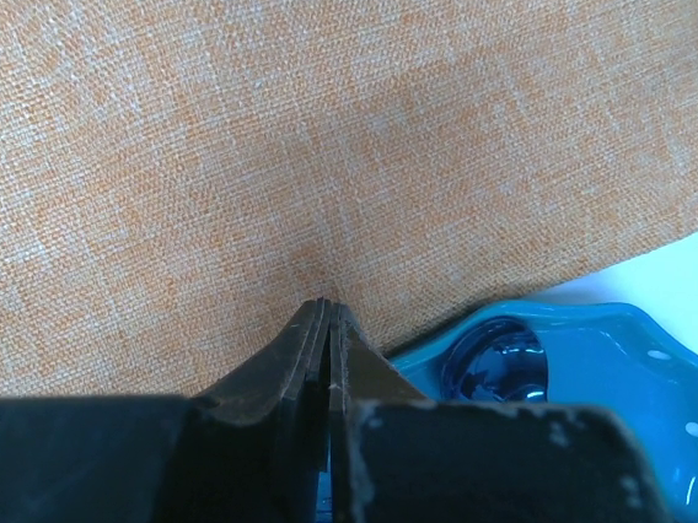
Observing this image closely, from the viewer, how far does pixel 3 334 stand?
0.482 ft

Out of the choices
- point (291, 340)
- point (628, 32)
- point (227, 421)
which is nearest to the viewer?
point (227, 421)

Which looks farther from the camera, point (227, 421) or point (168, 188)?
point (168, 188)

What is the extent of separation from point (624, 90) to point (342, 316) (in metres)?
0.135

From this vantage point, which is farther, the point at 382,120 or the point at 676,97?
the point at 676,97

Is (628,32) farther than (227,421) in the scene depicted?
Yes

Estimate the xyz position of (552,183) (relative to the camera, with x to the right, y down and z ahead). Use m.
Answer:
(0.073, -0.028, 0.172)

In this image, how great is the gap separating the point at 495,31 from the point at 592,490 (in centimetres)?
16.3

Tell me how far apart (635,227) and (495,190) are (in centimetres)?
6.1

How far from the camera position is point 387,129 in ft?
0.518

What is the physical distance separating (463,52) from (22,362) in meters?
0.174

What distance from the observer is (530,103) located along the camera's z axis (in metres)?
0.167

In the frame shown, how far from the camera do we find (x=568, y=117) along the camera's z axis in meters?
0.170

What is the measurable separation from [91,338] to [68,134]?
2.47 inches

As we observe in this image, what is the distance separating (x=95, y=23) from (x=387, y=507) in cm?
15.7

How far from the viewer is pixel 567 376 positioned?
0.181m

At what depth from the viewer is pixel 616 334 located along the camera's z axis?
178 mm

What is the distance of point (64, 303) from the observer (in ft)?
0.486

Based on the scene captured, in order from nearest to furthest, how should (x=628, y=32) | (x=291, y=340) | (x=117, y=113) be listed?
(x=291, y=340), (x=117, y=113), (x=628, y=32)

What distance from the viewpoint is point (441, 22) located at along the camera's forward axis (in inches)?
6.15

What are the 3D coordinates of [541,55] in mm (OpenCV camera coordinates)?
(66, -71, 164)

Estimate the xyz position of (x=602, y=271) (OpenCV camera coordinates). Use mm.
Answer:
(98, 4, 184)

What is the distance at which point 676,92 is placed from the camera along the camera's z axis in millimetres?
177
